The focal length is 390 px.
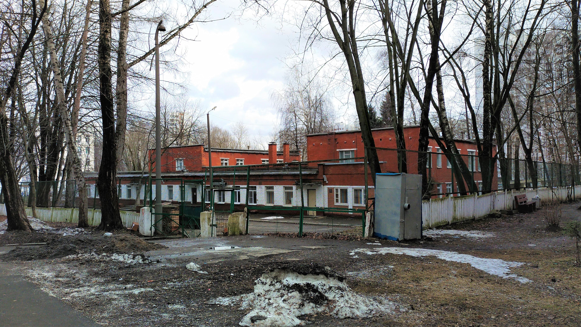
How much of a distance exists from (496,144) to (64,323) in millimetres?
31063

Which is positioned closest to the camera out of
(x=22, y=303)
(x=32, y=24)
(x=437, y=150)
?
(x=22, y=303)

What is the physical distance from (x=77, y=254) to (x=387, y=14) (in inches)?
463

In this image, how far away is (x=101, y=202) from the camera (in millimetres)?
15688

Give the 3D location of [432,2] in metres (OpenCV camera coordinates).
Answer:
(5.31, -6.06, 14.69)

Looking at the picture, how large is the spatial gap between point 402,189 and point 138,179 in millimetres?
18076

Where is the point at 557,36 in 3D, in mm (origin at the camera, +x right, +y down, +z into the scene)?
(13199, -6279, 19328)

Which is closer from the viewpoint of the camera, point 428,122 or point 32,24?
point 32,24

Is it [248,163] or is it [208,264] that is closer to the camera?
[208,264]

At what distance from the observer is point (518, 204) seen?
1938 cm

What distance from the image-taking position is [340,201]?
27297 millimetres

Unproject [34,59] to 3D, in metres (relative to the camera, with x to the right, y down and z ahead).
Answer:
(-10.93, -4.46, 16.72)

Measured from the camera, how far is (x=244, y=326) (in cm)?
448

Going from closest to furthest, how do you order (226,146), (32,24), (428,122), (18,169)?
(32,24), (428,122), (18,169), (226,146)

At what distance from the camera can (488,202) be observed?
1756cm

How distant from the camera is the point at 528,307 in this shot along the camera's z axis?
16.5ft

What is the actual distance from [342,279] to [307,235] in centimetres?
717

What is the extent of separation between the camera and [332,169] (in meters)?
29.2

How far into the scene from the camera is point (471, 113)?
2064 cm

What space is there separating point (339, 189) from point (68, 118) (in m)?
17.4

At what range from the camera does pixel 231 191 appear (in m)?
15.2

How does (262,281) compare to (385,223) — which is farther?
(385,223)

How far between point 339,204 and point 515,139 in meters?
36.0
